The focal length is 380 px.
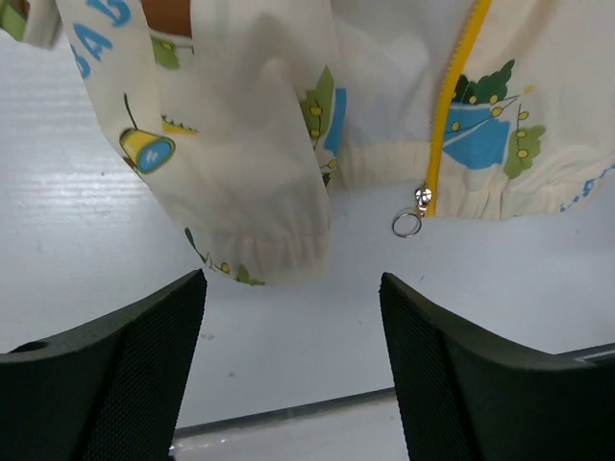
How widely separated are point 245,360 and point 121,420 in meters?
0.206

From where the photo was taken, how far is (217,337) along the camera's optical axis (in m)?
0.267

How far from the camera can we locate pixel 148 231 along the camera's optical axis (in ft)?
0.738

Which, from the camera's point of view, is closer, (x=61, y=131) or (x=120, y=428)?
(x=120, y=428)

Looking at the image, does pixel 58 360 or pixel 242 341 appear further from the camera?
pixel 242 341

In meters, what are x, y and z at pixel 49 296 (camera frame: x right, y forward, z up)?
(-0.155, 0.225, -0.038)

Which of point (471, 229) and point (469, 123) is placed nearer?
point (469, 123)

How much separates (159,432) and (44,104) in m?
0.172

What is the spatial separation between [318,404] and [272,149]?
239 mm

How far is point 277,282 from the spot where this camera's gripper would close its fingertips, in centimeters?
5.0

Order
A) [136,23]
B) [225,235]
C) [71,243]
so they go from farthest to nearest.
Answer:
[71,243] > [225,235] > [136,23]

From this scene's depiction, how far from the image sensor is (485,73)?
20.0 centimetres

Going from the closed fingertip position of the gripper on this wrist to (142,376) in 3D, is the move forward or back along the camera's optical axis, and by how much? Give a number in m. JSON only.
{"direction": "back", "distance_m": 0.057}

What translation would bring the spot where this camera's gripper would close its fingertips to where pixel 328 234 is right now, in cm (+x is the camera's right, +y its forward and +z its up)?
(1.7, 4.2, 1.7)

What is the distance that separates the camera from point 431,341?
3.35 inches

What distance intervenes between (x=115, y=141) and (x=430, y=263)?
0.741 feet

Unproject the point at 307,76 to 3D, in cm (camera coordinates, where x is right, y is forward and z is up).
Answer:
(0.1, 15.1, 6.3)

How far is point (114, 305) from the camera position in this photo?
0.238 m

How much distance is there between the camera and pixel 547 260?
316mm

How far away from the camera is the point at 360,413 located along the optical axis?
330 millimetres

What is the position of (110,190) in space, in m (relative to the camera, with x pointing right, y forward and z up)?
(-0.110, 0.210, 0.024)

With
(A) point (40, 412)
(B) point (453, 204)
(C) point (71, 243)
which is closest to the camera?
(A) point (40, 412)

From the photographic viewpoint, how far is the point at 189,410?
0.287 m

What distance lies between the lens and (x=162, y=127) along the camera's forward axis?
170 millimetres

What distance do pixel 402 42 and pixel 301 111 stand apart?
93mm

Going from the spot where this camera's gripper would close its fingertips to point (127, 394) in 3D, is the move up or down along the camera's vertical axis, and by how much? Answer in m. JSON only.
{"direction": "down", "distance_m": 0.019}

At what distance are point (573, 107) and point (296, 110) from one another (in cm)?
16.0
